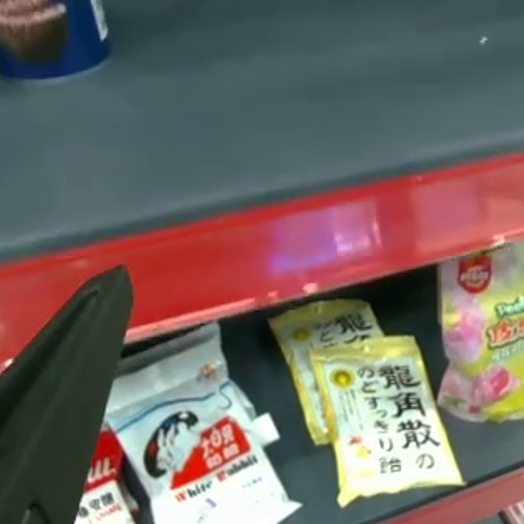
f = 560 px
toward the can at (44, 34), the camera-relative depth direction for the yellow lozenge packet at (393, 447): closer
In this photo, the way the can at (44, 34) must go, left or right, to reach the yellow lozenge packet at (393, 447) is right.
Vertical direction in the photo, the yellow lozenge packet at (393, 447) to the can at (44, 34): up.
